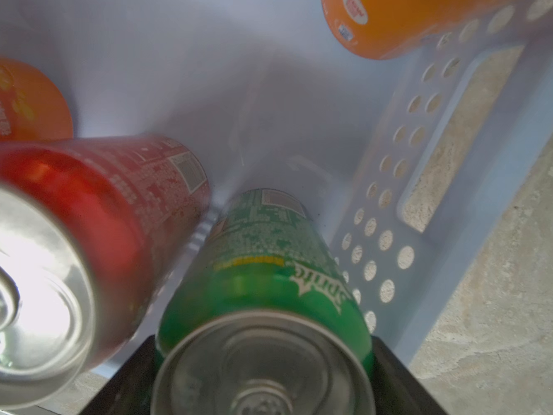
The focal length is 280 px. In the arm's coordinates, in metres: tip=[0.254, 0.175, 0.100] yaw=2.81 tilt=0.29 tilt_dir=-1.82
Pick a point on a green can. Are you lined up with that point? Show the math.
Green can: pixel (262, 278)
Where the gripper would land: (265, 247)
Gap right in the image ≈ 0.000 m
Gap up in the image ≈ 0.033 m, after correcting for the viewing angle (in raw pixels, the point is below the landing spot)
Image right, in the arm's axes = (cos(yaw), sin(yaw)) = (cos(2.81), sin(2.81)) = (-0.946, 0.326)
Image up, in the arm's axes = (-sin(yaw), cos(yaw)) = (-0.326, -0.946)
Move = gap right × image right + gap up × image up = 0.000 × (-0.946, 0.326) + 0.033 × (-0.326, -0.946) = (-0.011, -0.031) m
New position = tip + move = (0.254, 0.175) + (-0.011, -0.031) = (0.243, 0.144) m
Distance to move = √((-0.011)² + (-0.031)²) = 0.033 m
Lined up (within 0.02 m)? 0.033 ≥ 0.02, so no
